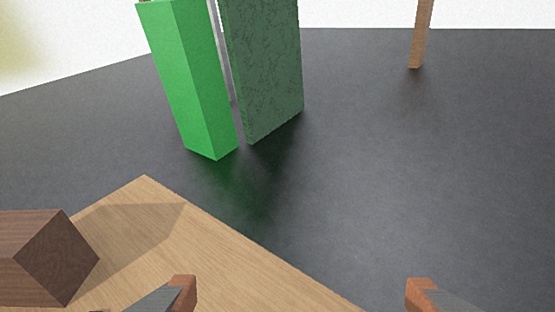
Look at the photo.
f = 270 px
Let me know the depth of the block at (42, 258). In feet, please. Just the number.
0.7

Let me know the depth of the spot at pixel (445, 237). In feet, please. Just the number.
3.1

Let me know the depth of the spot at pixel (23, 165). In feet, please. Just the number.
5.8

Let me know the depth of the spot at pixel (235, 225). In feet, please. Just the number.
3.7

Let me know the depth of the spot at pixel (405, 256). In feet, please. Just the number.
3.0

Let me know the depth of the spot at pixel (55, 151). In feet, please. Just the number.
6.1

